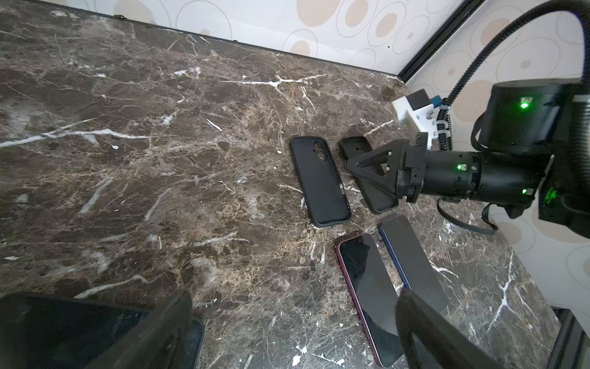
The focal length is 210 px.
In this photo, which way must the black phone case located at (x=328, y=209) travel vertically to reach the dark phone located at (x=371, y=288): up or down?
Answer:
down
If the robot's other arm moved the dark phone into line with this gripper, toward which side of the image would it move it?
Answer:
left
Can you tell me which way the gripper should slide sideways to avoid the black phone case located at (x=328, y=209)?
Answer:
left
